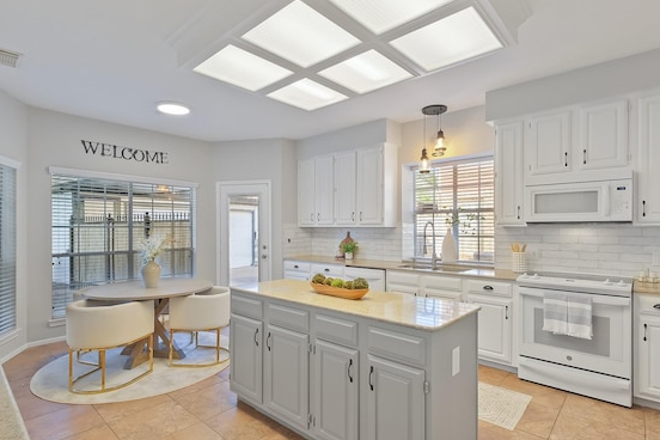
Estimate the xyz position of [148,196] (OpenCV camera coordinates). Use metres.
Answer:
(-2.68, -0.34, 5.49)

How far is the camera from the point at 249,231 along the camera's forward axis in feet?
20.0

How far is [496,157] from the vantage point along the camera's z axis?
3930mm

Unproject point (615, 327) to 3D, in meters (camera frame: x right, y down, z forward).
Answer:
(2.28, 0.86, 2.99)

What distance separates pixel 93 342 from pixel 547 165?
4.41 metres

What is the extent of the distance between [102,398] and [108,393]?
84 mm

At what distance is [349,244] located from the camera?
542cm

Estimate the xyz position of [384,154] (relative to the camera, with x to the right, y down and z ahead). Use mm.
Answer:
(726, -869, 4969)

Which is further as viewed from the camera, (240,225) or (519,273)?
(240,225)

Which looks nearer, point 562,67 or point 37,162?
point 562,67

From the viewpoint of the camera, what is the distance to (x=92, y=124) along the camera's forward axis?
4911 millimetres

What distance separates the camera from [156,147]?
5.55 meters

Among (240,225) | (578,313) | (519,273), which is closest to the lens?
(578,313)

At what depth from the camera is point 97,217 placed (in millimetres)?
4984

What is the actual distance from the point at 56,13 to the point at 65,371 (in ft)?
10.6

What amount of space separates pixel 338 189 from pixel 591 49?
3295 mm

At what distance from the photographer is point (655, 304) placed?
2.86 metres

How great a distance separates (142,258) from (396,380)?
437 centimetres

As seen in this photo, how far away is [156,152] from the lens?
18.2 feet

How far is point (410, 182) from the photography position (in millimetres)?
5232

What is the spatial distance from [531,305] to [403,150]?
2608 mm

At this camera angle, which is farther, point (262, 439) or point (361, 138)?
point (361, 138)

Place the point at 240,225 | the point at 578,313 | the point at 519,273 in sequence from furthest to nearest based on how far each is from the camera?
the point at 240,225, the point at 519,273, the point at 578,313
